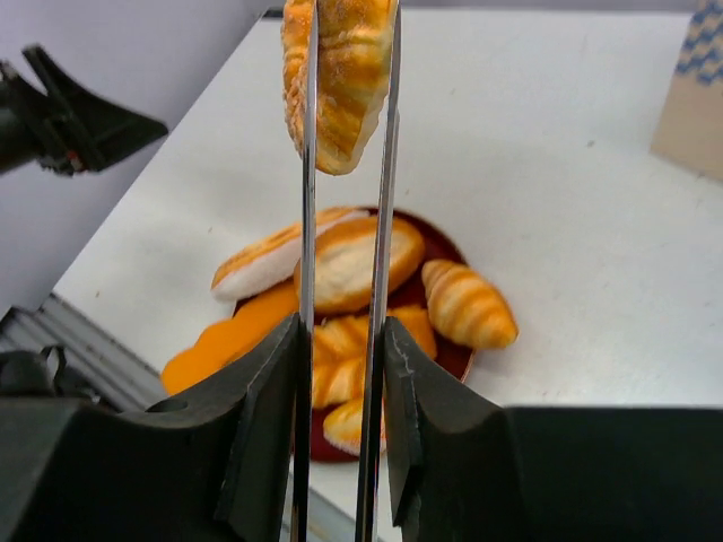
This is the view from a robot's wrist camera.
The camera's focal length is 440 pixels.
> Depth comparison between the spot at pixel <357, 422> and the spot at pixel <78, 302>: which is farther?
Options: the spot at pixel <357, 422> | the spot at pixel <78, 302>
the spot at pixel <78, 302>
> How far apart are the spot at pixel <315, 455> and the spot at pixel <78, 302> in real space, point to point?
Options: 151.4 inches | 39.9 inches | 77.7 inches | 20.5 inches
20.5 inches
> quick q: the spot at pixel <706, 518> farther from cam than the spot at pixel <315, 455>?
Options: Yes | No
No
